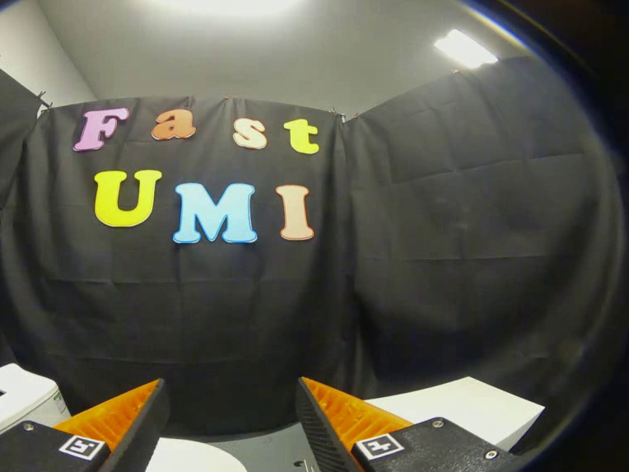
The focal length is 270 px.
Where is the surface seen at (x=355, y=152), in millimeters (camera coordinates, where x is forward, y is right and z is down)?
(1346, 240, -503)

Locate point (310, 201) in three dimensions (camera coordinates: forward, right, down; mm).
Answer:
(1303, -13, -194)

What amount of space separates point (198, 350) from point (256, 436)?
734mm

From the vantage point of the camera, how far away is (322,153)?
4.637ft

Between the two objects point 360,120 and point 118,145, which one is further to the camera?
point 360,120

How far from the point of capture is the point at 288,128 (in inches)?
54.40

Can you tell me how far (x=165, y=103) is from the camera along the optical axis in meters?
1.144

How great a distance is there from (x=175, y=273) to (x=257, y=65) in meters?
1.829

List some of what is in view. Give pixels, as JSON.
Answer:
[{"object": "white flat-topped block", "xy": [471, 411]}]

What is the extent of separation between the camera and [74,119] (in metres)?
0.859

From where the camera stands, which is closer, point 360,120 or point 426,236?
point 426,236

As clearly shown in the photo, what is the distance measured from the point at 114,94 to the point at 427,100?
7.752ft

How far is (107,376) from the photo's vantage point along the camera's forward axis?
0.753 m

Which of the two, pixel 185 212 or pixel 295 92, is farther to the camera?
pixel 295 92

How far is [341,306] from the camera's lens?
1.222 m

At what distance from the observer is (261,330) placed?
109.8 centimetres

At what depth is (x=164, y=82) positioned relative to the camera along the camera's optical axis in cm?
156.9

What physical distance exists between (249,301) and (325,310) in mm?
377
